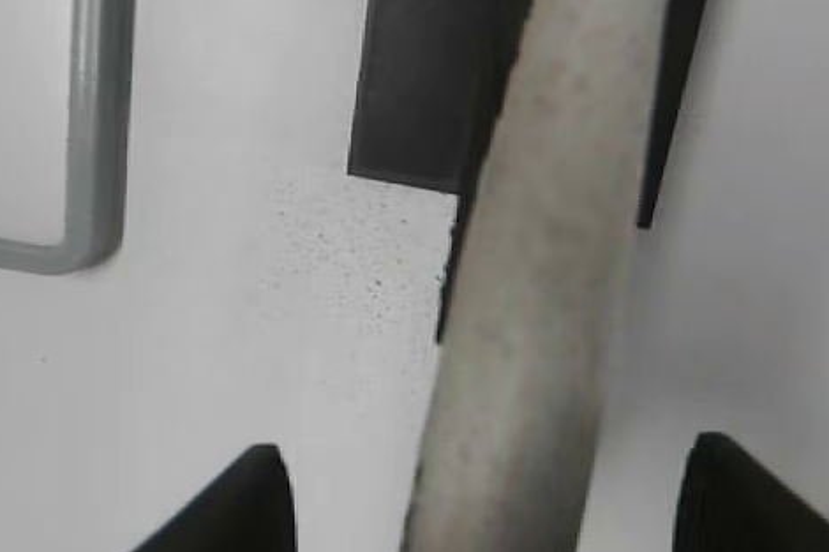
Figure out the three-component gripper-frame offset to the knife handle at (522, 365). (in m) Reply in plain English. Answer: 0.003 m to the right, 0.037 m up and 0.027 m back, gripper frame.
